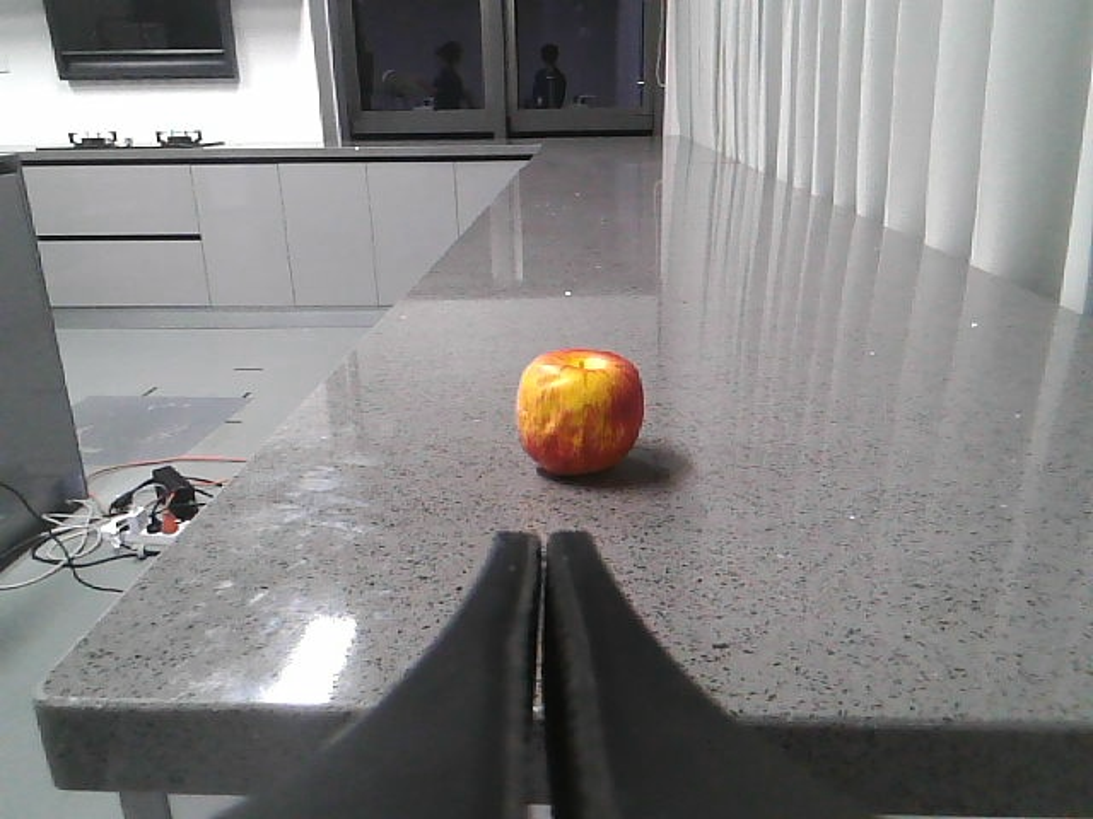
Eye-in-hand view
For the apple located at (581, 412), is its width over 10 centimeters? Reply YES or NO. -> NO
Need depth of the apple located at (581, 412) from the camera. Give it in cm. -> around 43.7 centimeters
